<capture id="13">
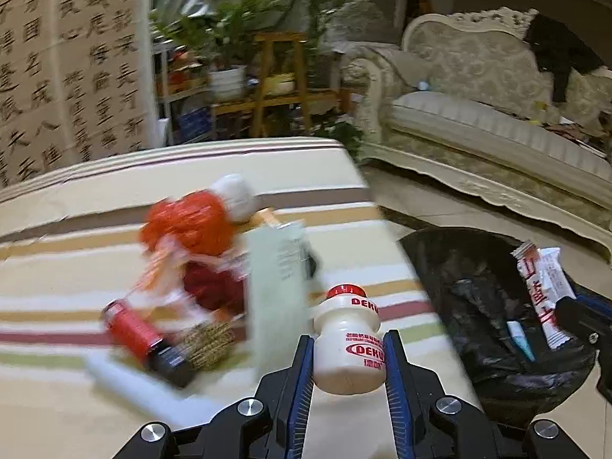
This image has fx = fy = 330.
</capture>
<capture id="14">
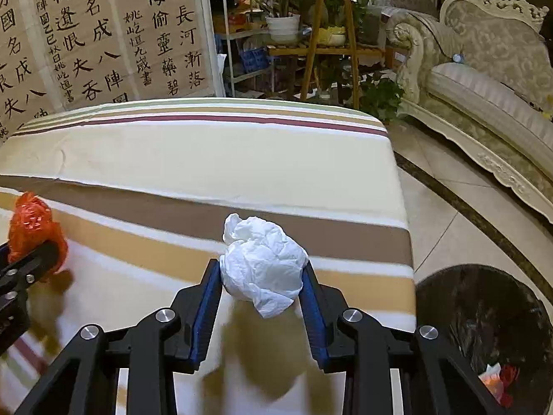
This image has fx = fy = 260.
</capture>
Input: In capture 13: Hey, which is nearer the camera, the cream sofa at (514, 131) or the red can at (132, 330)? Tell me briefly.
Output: Closer: the red can
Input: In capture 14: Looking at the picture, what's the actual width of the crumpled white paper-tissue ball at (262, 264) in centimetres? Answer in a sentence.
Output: It's about 4 centimetres across.
